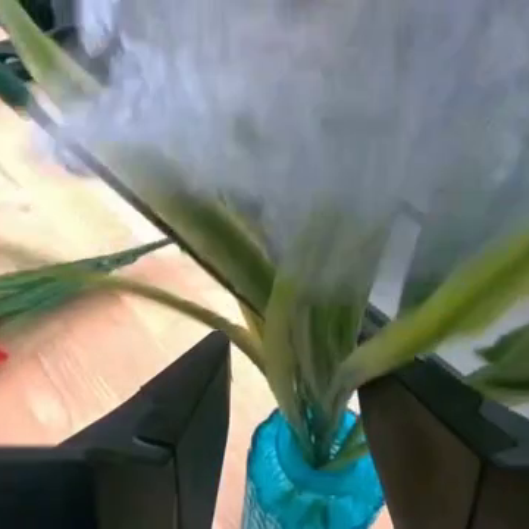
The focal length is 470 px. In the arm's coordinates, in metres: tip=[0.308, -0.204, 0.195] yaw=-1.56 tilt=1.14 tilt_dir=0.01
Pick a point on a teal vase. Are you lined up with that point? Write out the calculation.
Teal vase: pixel (300, 497)
Going straight down, the gripper lands at: (280, 480)
Gap right in the image ≈ 0.006 m
Gap up in the image ≈ -0.005 m
Image right, in the arm's axes = (cos(yaw), sin(yaw)) = (cos(-1.56), sin(-1.56)) = (0.011, -1.000)
Image up, in the arm's axes = (-sin(yaw), cos(yaw)) = (1.000, 0.011)
Move = gap right × image right + gap up × image up = 0.006 × (0.011, -1.000) + (-0.005) × (1.000, 0.011) = (-0.005, -0.006) m
Goal = tip + move = (0.308, -0.204) + (-0.005, -0.006) = (0.303, -0.210) m
Length of the move = √((-0.005)² + (-0.006)²) = 0.008 m
Lined up (within 0.02 m)? 0.008 < 0.02, so yes
